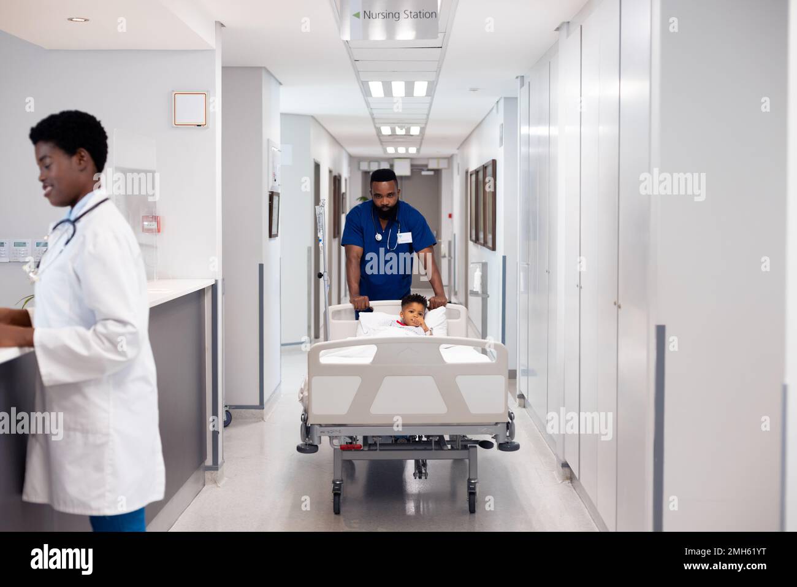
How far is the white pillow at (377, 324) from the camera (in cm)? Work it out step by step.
Edge pixels: (356, 327), (397, 326)
Real span ≈ 24.5 cm
Span in the image = √((397 − 356)² + (327 − 326)²) = 41 px
Focal length ≈ 780 px
Distance = focal length × real span ÷ span in the image = 780 × 24.5 ÷ 41 = 466.1 cm
